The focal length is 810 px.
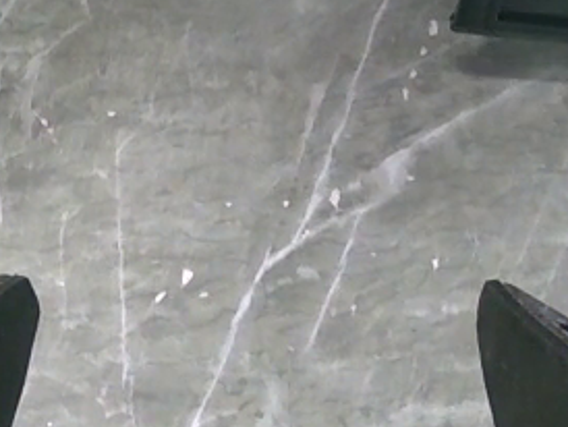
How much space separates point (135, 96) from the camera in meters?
0.328

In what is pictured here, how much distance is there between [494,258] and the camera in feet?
1.094

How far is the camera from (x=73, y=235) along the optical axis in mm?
322

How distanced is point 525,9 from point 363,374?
155 mm

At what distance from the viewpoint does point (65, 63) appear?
1.071 ft

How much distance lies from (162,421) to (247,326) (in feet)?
0.163

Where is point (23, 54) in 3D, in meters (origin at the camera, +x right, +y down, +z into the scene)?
(-0.105, -0.064, 0.325)

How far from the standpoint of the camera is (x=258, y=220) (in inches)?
12.90

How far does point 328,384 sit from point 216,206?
8.4 cm

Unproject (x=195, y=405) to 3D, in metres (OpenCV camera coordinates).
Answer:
(-0.035, 0.075, 0.320)

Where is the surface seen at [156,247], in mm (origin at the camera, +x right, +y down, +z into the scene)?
(-51, 14, 324)

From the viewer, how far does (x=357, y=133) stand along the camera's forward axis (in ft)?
1.093

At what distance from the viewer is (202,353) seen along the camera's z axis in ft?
1.057

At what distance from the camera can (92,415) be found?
0.317 m

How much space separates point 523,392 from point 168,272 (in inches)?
8.18

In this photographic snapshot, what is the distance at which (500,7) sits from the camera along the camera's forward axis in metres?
0.303

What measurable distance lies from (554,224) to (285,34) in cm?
13.7

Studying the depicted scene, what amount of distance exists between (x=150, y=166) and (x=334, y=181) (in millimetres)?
75
